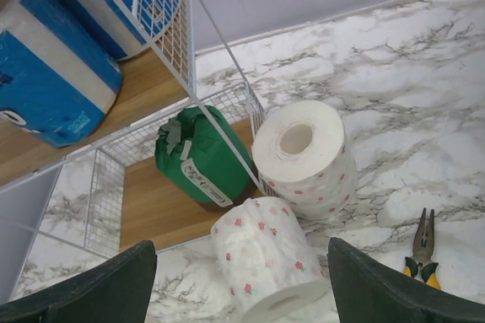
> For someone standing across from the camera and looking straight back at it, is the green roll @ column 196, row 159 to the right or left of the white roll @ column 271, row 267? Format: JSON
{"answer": "right"}
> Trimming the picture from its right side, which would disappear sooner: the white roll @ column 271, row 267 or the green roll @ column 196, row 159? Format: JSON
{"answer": "the white roll"}
